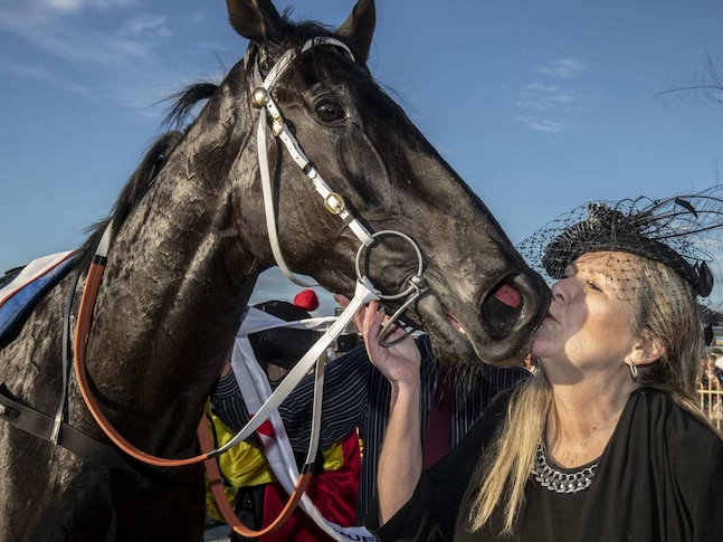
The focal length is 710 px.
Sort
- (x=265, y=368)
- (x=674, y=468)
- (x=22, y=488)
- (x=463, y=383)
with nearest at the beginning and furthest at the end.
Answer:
(x=674, y=468), (x=22, y=488), (x=463, y=383), (x=265, y=368)

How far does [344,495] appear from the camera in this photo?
4447 mm

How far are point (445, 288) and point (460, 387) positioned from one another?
4.74ft

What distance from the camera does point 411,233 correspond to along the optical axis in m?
2.15

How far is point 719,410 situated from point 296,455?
880cm

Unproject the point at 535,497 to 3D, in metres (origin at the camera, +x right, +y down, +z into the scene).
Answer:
(0.57, 0.75, 2.31)

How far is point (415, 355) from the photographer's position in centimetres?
259

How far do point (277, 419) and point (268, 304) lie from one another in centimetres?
244

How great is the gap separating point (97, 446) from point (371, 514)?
0.99 metres

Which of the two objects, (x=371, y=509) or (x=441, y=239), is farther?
(x=371, y=509)

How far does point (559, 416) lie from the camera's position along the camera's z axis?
8.10 feet

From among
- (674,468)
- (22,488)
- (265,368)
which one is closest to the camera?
(674,468)

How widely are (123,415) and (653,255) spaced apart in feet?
6.09

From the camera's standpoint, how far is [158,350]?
7.99ft

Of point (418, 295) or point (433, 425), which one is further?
point (433, 425)

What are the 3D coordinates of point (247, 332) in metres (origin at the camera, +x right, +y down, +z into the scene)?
(-0.58, 0.31, 3.67)

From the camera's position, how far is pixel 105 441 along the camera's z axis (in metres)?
2.48

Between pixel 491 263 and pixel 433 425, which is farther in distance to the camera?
pixel 433 425

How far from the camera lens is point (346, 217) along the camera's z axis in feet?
7.25

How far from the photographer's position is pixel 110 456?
247cm

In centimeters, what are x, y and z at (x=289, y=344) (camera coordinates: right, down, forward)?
(-46, 47, 458)

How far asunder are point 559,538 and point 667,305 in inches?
32.1

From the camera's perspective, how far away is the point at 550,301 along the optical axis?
6.46 ft
